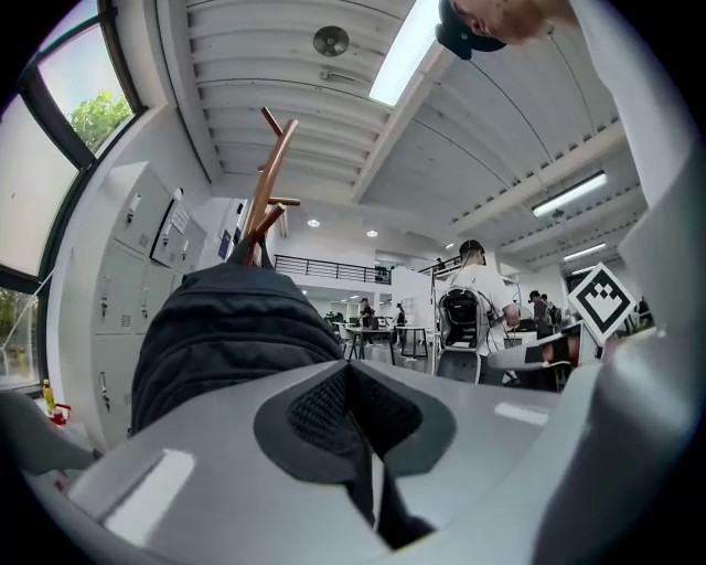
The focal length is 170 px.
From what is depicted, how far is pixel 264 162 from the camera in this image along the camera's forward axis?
1619 mm

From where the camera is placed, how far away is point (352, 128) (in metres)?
1.288

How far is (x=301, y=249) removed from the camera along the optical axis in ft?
17.536

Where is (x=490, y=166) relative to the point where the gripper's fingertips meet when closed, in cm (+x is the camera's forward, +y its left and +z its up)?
(130.0, -165.3, 143.0)

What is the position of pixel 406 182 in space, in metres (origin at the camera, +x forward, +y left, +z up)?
(1.951, -0.723, 1.295)

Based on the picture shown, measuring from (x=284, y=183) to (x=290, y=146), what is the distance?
497mm

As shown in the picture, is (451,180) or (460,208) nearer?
(451,180)

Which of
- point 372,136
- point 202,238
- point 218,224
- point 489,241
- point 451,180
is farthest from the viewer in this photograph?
point 489,241

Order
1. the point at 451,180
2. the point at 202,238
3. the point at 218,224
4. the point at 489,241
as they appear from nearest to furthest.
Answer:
the point at 202,238
the point at 451,180
the point at 218,224
the point at 489,241

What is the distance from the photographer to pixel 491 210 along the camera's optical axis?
2000 mm

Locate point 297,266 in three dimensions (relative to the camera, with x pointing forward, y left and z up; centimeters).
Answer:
(559.4, 187.5, 49.6)

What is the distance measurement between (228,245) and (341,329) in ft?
8.417

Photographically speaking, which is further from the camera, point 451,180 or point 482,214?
point 482,214

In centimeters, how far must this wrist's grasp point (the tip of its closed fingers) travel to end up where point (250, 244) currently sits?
26.7

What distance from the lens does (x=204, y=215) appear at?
1.637m

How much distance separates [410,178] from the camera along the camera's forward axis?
6.110 feet

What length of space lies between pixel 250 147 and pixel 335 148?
954 millimetres

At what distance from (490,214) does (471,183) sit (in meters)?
0.654

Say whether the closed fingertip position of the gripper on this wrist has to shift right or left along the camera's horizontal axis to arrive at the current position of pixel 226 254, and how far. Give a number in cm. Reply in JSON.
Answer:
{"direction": "left", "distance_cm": 213.6}

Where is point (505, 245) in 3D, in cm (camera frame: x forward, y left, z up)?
(314.8, -374.3, 85.8)

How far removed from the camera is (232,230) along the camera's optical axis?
2523mm

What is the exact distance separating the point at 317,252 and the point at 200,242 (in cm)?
436.6

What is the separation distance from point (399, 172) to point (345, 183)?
2.349 ft

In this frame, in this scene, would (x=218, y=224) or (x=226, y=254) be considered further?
(x=226, y=254)

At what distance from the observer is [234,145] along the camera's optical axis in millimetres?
1303

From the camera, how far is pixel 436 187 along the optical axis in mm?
1955
